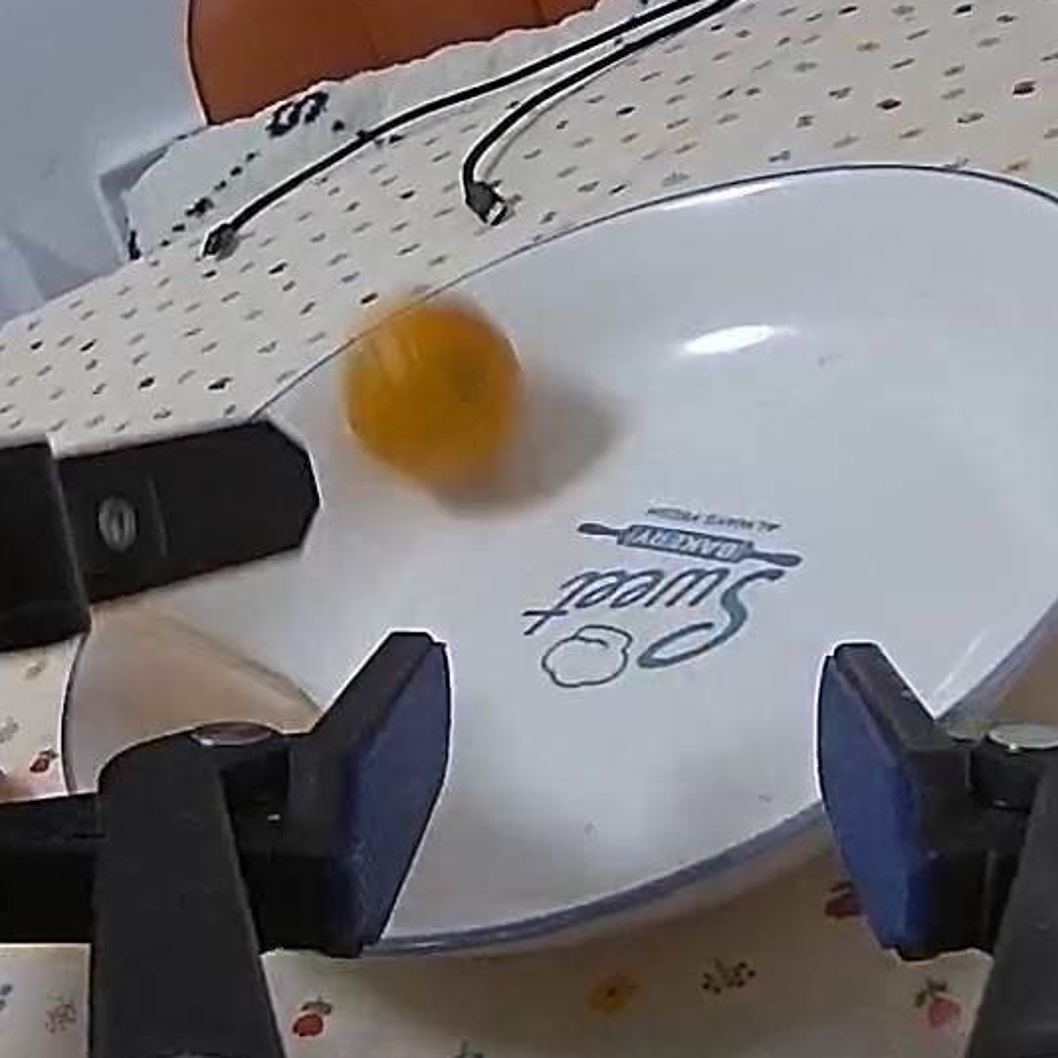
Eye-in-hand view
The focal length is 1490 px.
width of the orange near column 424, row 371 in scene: 38 mm
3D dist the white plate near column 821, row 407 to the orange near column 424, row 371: 83 mm
